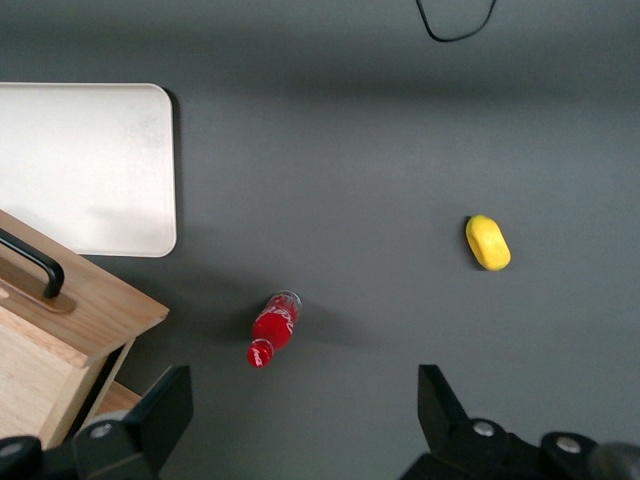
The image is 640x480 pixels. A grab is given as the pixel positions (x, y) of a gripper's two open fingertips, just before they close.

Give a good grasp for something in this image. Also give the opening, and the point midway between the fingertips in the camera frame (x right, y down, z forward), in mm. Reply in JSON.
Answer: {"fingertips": [[246, 336], [282, 354]], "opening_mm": 50, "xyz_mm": [-74, 130, 473]}

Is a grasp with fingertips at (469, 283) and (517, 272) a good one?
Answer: No

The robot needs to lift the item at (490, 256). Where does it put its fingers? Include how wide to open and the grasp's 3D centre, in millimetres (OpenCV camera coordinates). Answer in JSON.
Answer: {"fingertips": [[465, 250], [504, 234]], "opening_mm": 61, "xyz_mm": [236, 3, 568]}

